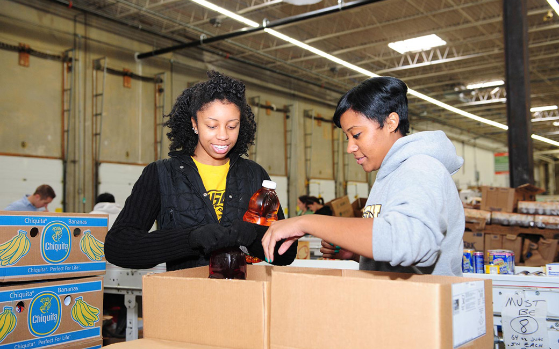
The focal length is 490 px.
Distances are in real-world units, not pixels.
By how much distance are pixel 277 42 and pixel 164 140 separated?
3668 millimetres

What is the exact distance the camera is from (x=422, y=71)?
533 inches

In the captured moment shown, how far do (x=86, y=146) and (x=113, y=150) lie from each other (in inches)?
21.9

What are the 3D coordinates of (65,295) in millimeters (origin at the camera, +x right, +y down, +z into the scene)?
(-970, 548, 2209)

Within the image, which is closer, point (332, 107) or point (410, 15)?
point (410, 15)

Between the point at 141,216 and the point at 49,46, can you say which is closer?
the point at 141,216

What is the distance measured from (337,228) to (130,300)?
2.98 metres

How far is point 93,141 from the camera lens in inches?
346

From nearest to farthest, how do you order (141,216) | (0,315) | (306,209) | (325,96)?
(141,216), (0,315), (306,209), (325,96)

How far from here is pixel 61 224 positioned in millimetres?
2273

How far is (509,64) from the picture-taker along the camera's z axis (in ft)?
19.8

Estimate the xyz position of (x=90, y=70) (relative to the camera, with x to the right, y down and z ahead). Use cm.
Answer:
(-341, -187, 877)

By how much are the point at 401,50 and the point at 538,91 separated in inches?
259

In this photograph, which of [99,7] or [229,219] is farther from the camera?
[99,7]

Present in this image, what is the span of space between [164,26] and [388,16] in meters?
4.60

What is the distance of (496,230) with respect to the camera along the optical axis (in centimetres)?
492

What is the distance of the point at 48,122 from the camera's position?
819 centimetres

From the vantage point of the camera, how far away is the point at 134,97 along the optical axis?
960 cm

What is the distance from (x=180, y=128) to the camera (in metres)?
1.84

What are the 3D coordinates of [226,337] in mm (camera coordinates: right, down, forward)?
(-116, 355, 1058)

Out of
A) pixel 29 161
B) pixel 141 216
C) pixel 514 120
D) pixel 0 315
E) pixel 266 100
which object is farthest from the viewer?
pixel 266 100

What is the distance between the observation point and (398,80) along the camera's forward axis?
4.76 ft

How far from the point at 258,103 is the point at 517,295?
1079 centimetres
